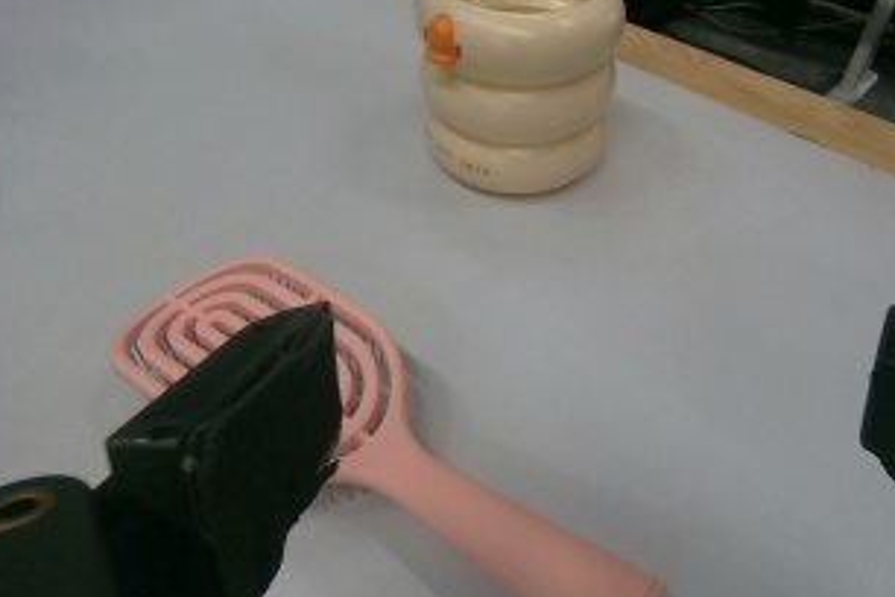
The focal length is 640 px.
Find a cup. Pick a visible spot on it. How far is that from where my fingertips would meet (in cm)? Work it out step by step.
Where the fingertips would meet: at (587, 352), depth ≈ 11.2 cm
Cup: at (522, 71), depth ≈ 29.0 cm
Forward = object depth - fingertip depth = 29.0 - 11.2 = 17.8 cm
Right of the fingertips ≈ -1.5 cm
Down from the fingertips ≈ -11.5 cm
Distance = sqrt(forward^2 + right^2 + down^2) = sqrt(17.8^2 + (-1.5)^2 + (-11.5)^2) = 21.2 cm
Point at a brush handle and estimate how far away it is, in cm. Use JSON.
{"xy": [504, 525], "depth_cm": 19.9}
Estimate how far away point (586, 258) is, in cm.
32.0
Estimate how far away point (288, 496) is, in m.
0.08
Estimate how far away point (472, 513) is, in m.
0.20
